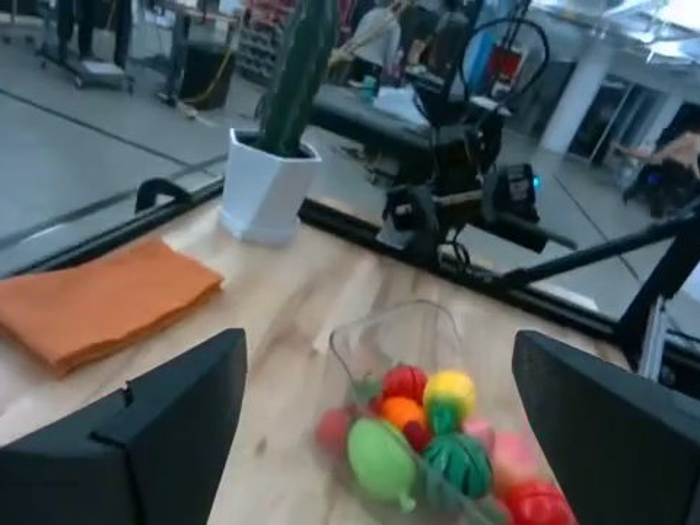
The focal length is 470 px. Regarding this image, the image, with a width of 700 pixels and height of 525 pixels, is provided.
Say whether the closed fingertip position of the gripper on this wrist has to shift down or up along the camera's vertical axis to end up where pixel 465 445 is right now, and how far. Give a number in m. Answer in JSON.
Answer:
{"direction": "down", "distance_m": 0.124}

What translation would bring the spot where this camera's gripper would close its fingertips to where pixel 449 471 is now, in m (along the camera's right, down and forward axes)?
(0.068, 0.139, 0.248)

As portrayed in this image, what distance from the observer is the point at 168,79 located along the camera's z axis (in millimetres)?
4311

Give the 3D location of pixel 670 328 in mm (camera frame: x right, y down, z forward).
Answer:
(489, 102, 726)

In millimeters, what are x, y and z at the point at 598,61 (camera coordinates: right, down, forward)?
(2409, -1946, 4623)

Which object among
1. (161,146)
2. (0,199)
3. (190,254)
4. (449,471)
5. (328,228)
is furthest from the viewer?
(161,146)

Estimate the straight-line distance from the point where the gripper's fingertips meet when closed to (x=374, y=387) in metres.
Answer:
0.354

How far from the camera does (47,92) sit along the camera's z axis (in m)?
3.432

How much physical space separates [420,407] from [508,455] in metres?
0.083

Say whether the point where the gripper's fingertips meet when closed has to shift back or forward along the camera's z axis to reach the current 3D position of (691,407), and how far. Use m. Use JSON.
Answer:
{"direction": "back", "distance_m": 0.040}

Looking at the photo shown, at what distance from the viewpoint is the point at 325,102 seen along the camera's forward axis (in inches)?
46.87

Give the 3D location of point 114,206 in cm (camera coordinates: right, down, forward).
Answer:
(-117.6, -28.0, 232.3)

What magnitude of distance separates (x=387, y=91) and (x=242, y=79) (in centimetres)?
341.0

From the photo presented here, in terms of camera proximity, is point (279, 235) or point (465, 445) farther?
point (279, 235)

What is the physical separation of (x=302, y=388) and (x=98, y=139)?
3.099 metres

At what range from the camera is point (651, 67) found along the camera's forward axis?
451.8cm

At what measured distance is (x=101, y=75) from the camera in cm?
401.8

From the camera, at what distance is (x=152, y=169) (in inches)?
109.86

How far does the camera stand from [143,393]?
0.072 meters

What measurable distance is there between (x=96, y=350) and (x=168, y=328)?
67 mm

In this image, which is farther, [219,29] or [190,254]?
[219,29]

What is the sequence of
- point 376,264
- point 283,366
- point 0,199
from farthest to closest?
point 0,199
point 376,264
point 283,366

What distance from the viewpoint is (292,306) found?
1.707ft

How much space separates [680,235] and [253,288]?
629 mm

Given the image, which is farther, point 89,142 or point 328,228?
point 89,142

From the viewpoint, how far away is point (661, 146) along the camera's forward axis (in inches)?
180.47

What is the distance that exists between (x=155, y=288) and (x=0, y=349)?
0.141 meters
